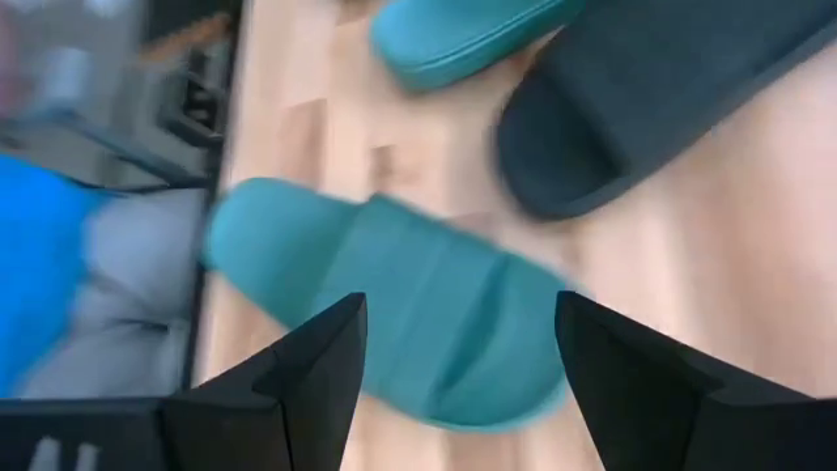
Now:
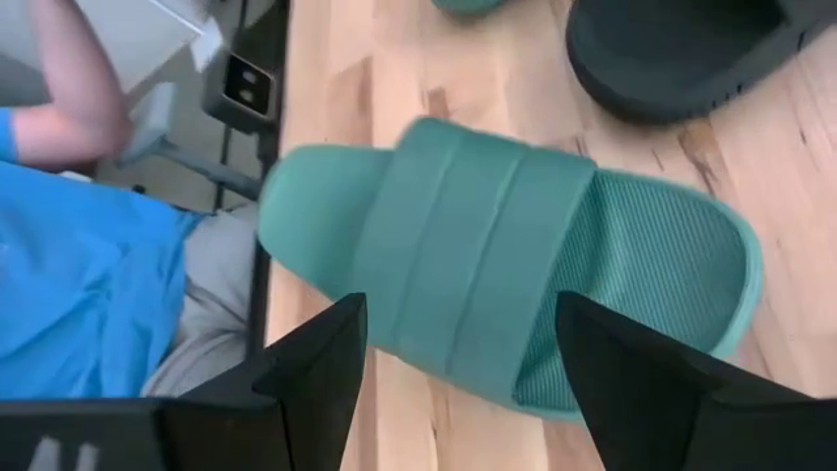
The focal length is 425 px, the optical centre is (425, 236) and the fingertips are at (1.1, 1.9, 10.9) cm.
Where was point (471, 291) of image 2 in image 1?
[406, 334]
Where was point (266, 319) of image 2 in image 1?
[203, 331]
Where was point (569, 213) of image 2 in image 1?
[478, 285]
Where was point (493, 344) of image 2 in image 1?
[417, 370]
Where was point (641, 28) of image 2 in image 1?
[545, 146]
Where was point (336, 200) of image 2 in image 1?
[290, 236]
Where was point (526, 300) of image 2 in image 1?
[444, 344]
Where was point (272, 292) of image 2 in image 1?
[217, 307]
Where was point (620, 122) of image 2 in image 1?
[523, 208]
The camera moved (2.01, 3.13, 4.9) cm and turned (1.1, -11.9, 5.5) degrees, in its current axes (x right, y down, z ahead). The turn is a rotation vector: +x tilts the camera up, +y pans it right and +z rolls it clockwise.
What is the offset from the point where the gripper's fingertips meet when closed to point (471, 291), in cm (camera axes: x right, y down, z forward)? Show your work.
Same point in image 1: (406, 334)
Lens distortion: small
Corrected for the turn = (406, 334) rotated by (-1.1, 11.9, -5.5) degrees = (505, 341)
Shift in y = 341 - 291 = 50 px
Pixels from centre = 341 - 236 = 105 px
Depth = (focal length * move down - pixels from centre * move ahead) / shift = (425 * 3.13 - 105 * 4.9) / 50 = (1330.25 - 514.5) / 50 = 815.75 / 50 = 16.3 cm
Right of the camera = (x - centre x) * depth / focal length = (471 - 425) * 16.3 / 425 = 1.8 cm
Down from the camera = (y - centre y) * depth / focal length = (291 - 236) * 16.3 / 425 = 2.1 cm
Offset = (right, down, depth) - fingertips = (1.8, 2.1, 16.3) - (1.1, 1.9, 10.9) = (0.7, 0.2, 5.4) cm
Is that point where the fingertips would close? no
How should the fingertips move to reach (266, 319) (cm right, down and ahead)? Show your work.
Same point in image 1: (203, 331)
Lens distortion: small
Corrected for the turn = (203, 331) rotated by (-1.1, 11.9, -5.5) degrees = (314, 347)
Shift in x = 314 - 266 = 48 px
Pixels from centre = 314 - 425 = -111 px
Depth = (focal length * move right - pixels from centre * move ahead) / shift = (425 * 2.01 - (-111) * 4.9) / 48 = (854.25 - (-543.9)) / 48 = 1398.15 / 48 = 29.1 cm
Right of the camera = (x - centre x) * depth / focal length = (266 - 425) * 29.1 / 425 = -10.9 cm
Down from the camera = (y - centre y) * depth / focal length = (319 - 236) * 29.1 / 425 = 5.7 cm
Offset = (right, down, depth) - fingertips = (-10.9, 5.7, 29.1) - (1.1, 1.9, 10.9) = (-12.0, 3.8, 18.2) cm
Is that point where the fingertips would close? no
